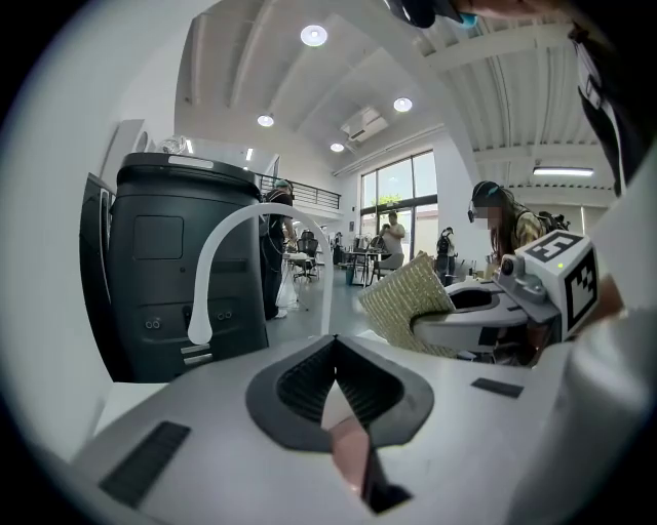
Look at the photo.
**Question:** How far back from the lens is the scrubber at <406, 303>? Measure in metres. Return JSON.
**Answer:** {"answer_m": 0.14}

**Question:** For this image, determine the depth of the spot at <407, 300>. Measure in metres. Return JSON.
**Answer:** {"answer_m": 0.14}

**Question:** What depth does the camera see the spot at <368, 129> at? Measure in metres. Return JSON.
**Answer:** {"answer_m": 4.22}

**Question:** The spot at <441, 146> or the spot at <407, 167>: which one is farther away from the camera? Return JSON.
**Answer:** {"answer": "spot at <407, 167>"}

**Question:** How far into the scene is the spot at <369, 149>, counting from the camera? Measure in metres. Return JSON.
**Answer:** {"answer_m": 4.86}

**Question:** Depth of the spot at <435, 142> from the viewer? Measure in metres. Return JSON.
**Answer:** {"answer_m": 3.22}

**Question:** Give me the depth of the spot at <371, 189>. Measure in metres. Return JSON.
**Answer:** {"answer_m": 6.05}

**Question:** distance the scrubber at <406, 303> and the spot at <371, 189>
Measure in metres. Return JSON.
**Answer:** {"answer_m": 6.81}

